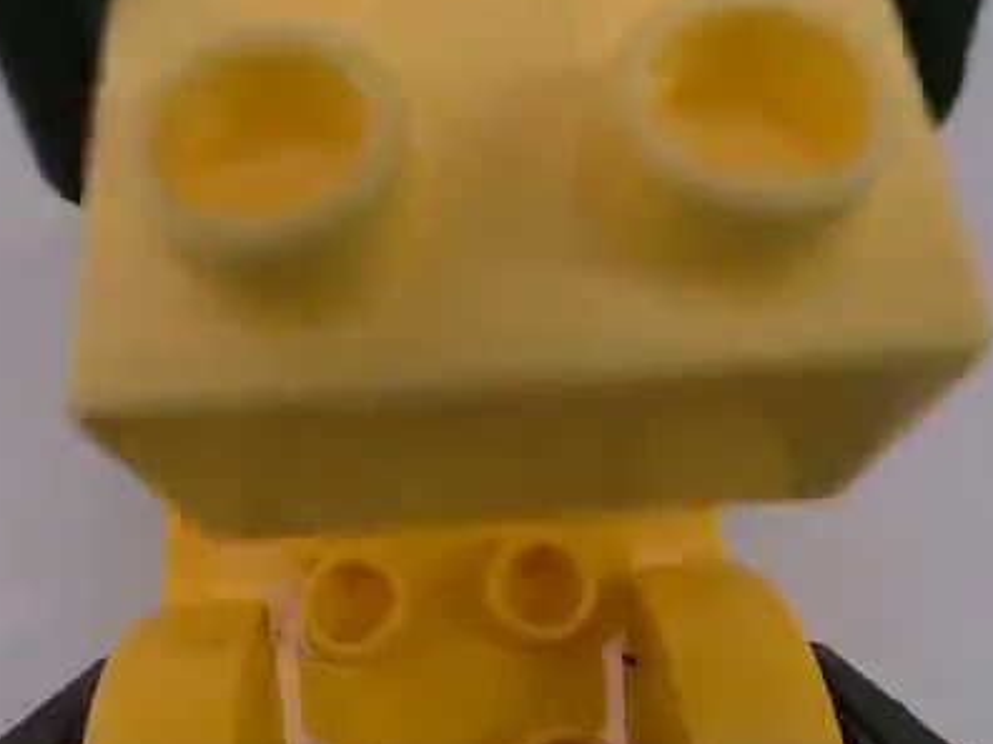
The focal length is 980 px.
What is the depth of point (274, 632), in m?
0.084
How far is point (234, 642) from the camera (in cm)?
7.7
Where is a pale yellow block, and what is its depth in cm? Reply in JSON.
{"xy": [550, 349], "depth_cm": 3.7}
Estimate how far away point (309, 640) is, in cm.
8.3
